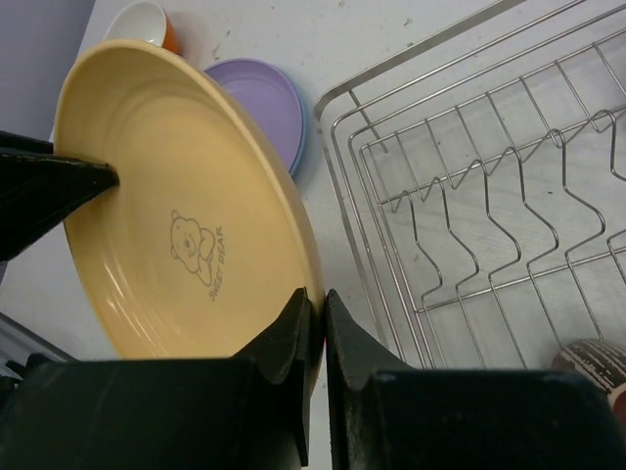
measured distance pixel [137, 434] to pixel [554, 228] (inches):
15
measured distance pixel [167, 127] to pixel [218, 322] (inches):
4
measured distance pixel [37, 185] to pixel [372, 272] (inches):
11
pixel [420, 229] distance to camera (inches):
15
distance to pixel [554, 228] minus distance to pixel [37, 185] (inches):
5
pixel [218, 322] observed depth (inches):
8
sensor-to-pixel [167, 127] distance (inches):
7
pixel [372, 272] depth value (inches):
15
